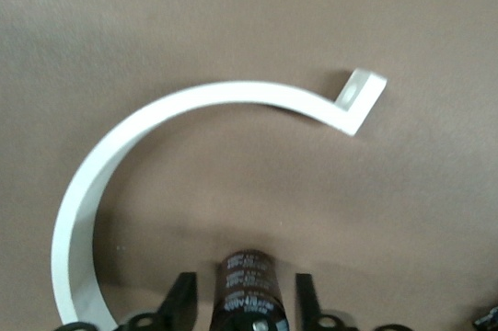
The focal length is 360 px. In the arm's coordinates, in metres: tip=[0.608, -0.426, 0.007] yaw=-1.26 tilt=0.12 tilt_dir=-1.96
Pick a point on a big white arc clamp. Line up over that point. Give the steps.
Big white arc clamp: at (108, 158)
Going straight down, the gripper lands at: (244, 306)
Gap right in the image ≈ -0.049 m
Gap up in the image ≈ 0.073 m
Image right, in the arm's axes = (cos(yaw), sin(yaw)) = (cos(-1.26), sin(-1.26)) = (0.306, -0.952)
Image up, in the arm's axes = (-sin(yaw), cos(yaw)) = (0.952, 0.306)
Move = gap right × image right + gap up × image up = -0.049 × (0.306, -0.952) + 0.073 × (0.952, 0.306) = (0.055, 0.069) m
Goal = tip + move = (0.608, -0.426) + (0.055, 0.069) = (0.663, -0.357) m
Length of the move = √(0.055² + 0.069²) = 0.088 m
Lined up before moving (within 0.02 m)? 0.088 ≥ 0.02, so no
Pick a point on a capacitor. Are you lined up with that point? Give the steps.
Capacitor: at (250, 305)
Going straight down, the gripper lands at: (244, 306)
Gap right in the image ≈ 0.001 m
Gap up in the image ≈ 0.021 m
Image right, in the arm's axes = (cos(yaw), sin(yaw)) = (cos(-1.26), sin(-1.26)) = (0.306, -0.952)
Image up, in the arm's axes = (-sin(yaw), cos(yaw)) = (0.952, 0.306)
Move = gap right × image right + gap up × image up = 0.001 × (0.306, -0.952) + 0.021 × (0.952, 0.306) = (0.020, 0.005) m
Goal = tip + move = (0.608, -0.426) + (0.020, 0.005) = (0.628, -0.421) m
Length of the move = √(0.020² + 0.005²) = 0.021 m
Lined up (within 0.02 m)? 0.021 ≥ 0.02, so no
